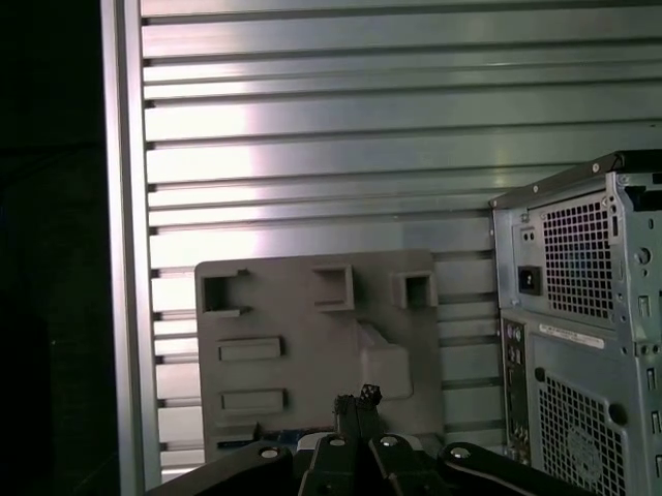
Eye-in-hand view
(1) What's the camera's distance to pixel 430,133?
Solution: About 15.2 in
(2) At which pixel can you see the slatted table, and how far away, in inches? If something is missing from the image, reply "skip".
Solution: 311,144, 15.1 in
(3) Give a pixel on the grey holder, and its distance along the optical axis in inches. If something is missing from the image, reply "skip".
Solution: 311,330, 14.6 in
(4) Locate a computer case with one point. If something is missing from the image, reply "skip".
Solution: 579,311
